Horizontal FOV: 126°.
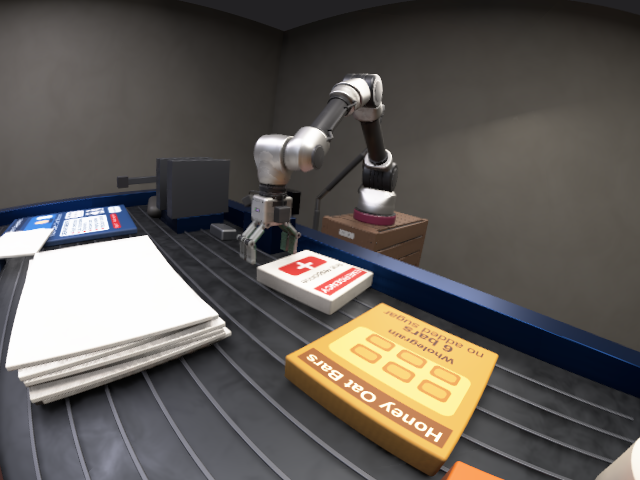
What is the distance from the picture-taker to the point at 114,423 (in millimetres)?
261

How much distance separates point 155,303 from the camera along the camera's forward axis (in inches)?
16.72

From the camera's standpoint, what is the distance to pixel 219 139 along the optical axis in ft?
9.58

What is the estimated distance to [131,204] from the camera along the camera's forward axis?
4.307 ft

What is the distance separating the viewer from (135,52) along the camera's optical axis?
193.0 centimetres

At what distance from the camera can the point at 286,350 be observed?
0.48 m

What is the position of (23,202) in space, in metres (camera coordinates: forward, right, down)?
(1.577, -2.564, -0.324)

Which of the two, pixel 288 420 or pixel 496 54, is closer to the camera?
pixel 288 420

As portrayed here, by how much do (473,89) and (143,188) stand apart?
9.892ft

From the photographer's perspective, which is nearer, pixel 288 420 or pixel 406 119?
pixel 288 420

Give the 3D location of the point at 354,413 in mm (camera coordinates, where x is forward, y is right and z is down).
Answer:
(315, 43, 214)

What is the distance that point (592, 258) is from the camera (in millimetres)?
1368

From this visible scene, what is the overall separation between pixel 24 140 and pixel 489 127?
3725 mm

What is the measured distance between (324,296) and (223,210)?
2.264 ft

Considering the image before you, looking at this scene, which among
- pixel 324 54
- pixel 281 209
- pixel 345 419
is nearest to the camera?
pixel 345 419

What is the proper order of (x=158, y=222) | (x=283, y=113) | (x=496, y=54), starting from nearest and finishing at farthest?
(x=158, y=222)
(x=496, y=54)
(x=283, y=113)

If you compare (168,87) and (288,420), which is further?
(168,87)

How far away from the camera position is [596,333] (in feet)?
4.43

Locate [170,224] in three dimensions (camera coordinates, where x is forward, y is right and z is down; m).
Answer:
(1.038, -0.583, -0.060)

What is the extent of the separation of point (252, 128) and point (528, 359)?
132.01 inches

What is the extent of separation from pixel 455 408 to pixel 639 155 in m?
2.17

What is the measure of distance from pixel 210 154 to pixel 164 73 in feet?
3.34

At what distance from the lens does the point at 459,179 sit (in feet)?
6.58
